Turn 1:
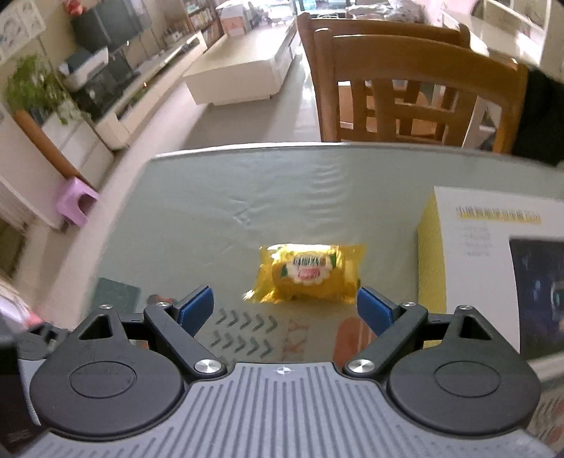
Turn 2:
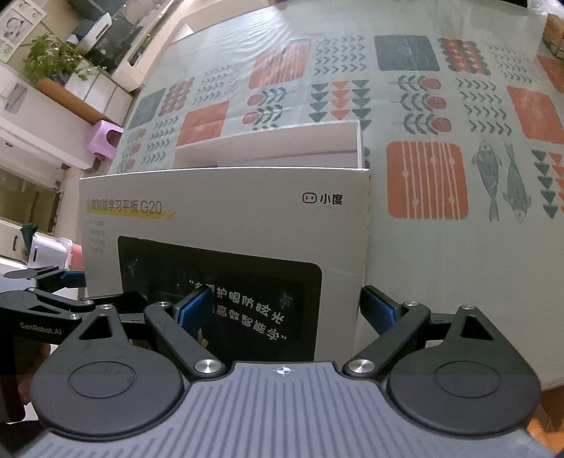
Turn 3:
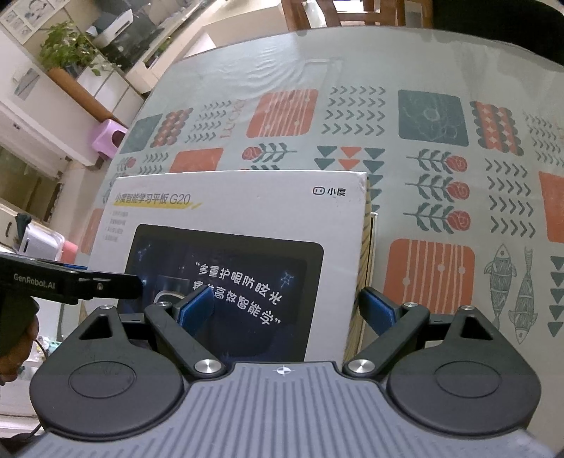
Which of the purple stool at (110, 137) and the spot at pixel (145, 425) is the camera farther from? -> My answer is the purple stool at (110, 137).
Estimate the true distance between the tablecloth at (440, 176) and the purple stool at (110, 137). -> The distance is about 2.45 m.
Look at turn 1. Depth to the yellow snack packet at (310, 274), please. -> Estimated at 0.24 m.
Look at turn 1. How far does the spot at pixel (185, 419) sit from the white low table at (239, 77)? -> Best guess: 2.00 m.
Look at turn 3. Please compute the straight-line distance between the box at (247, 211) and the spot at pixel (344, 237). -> My estimate is 0.06 m.
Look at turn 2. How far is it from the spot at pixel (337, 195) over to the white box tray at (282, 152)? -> About 0.23 m.
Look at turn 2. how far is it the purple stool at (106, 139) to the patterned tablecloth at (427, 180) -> Roughly 2.48 m.
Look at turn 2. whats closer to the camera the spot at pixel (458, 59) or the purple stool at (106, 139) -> The closer one is the spot at pixel (458, 59).
